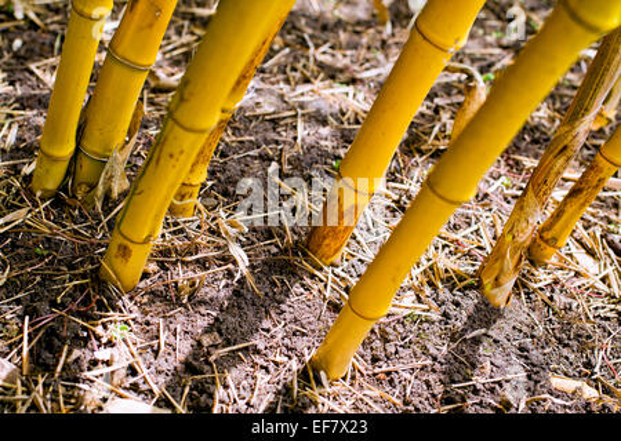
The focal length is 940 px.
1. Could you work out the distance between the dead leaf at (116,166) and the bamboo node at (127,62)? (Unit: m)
0.110 m
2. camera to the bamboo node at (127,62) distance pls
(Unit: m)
0.815 m
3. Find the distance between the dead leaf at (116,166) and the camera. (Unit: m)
0.879 m
